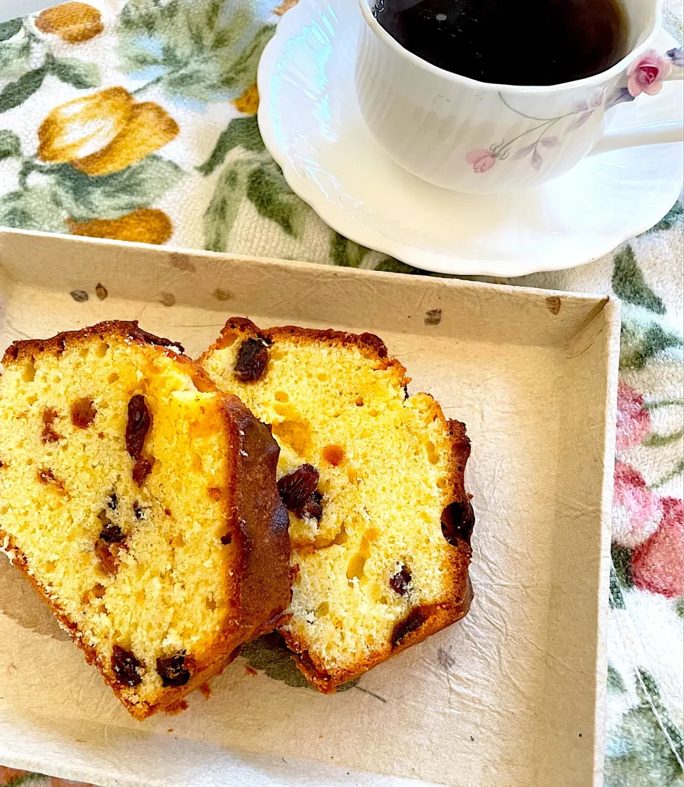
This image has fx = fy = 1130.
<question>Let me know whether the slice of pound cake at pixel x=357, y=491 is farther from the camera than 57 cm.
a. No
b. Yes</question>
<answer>a.</answer>
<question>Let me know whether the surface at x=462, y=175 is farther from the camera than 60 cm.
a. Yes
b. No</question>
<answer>b.</answer>
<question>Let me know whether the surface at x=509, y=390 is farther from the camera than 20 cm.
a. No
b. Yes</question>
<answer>b.</answer>
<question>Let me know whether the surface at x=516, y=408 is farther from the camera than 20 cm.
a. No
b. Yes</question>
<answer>b.</answer>
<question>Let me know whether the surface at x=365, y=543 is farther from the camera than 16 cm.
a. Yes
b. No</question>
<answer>a.</answer>
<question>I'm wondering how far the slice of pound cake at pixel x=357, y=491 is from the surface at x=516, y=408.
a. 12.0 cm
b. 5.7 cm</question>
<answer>b.</answer>
